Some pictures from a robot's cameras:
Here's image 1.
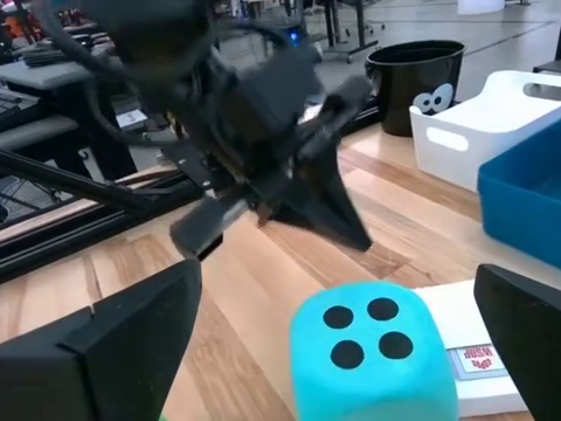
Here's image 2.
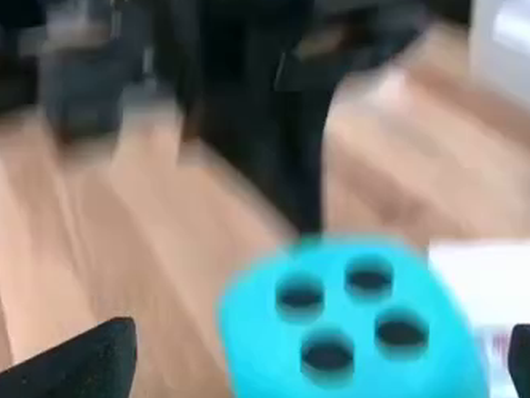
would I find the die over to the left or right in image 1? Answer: right
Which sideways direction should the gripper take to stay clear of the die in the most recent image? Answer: left
